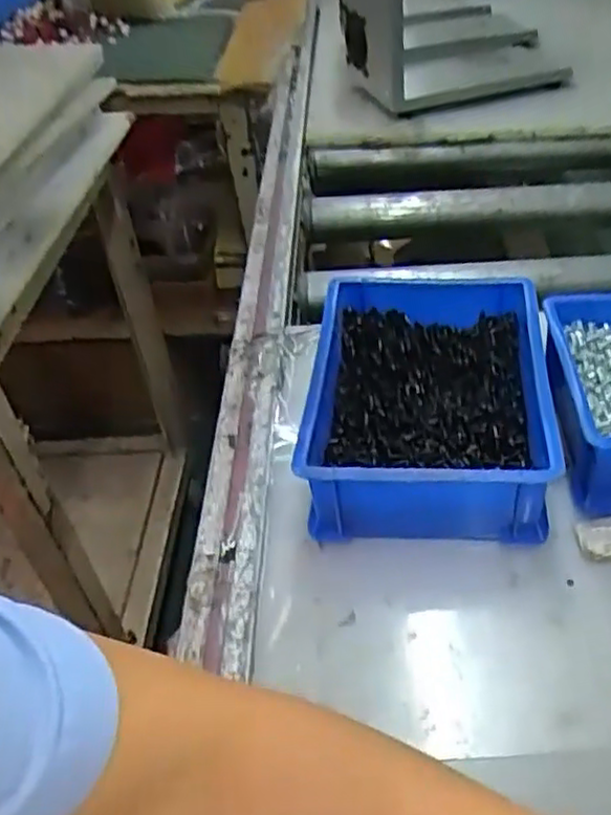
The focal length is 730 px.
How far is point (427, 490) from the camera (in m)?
0.442
